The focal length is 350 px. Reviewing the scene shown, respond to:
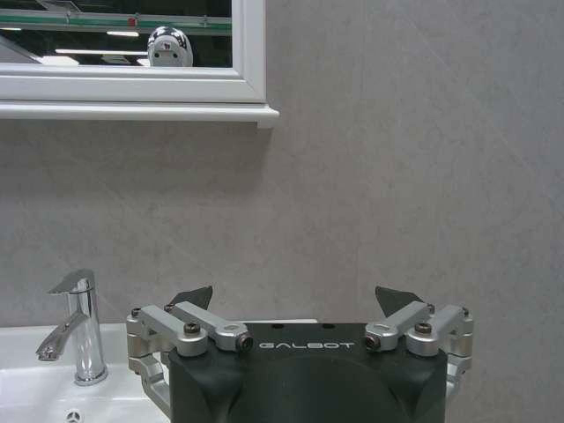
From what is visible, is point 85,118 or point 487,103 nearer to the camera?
point 85,118

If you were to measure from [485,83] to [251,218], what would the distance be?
50.4cm

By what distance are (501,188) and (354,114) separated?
1.076 feet

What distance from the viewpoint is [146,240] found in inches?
24.53

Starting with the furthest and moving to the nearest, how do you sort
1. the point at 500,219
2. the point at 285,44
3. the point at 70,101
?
the point at 500,219, the point at 285,44, the point at 70,101

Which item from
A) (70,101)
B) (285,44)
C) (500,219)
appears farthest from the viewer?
(500,219)

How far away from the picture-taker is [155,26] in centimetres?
50.9

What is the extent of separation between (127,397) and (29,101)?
47.2cm

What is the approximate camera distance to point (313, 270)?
2.153 ft

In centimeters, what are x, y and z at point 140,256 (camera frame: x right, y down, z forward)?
(-24.8, 7.7, 62.6)

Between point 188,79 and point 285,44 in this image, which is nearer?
point 188,79

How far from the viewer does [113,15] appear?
502 millimetres

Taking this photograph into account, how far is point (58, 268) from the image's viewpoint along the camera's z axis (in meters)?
0.618

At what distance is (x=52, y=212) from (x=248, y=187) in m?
0.352

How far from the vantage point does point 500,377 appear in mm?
709

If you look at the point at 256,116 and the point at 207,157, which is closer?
the point at 256,116

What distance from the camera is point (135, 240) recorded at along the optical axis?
0.621m

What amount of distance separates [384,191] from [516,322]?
40.0 cm

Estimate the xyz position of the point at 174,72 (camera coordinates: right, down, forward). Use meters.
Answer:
(-0.145, -0.202, 0.484)

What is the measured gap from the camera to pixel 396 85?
0.619 metres

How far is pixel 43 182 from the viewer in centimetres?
59.6

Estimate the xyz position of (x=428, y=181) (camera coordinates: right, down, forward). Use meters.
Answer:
(0.292, -0.063, 0.648)

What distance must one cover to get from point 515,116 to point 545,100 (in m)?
0.067
